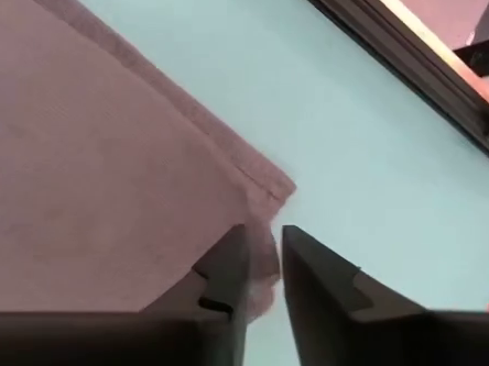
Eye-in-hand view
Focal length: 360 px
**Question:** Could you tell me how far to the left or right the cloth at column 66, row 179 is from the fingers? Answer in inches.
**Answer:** left 3.8

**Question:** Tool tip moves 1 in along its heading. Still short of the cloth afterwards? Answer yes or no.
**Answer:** Yes

